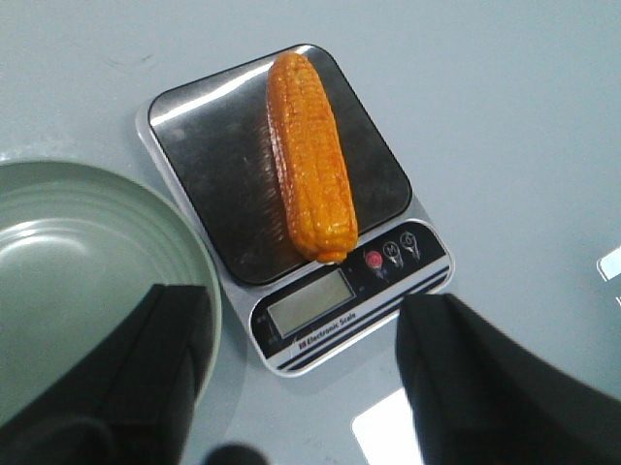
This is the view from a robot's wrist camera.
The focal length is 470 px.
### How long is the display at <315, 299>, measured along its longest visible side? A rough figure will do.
Looks like 5 cm.

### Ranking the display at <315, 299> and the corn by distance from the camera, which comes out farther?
The more distant is the display.

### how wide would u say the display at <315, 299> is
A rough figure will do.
2 cm

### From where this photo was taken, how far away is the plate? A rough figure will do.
The camera is 29 cm from the plate.

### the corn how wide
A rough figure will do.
I'd estimate 4 cm.

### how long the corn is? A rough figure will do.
Best guess, 13 cm.

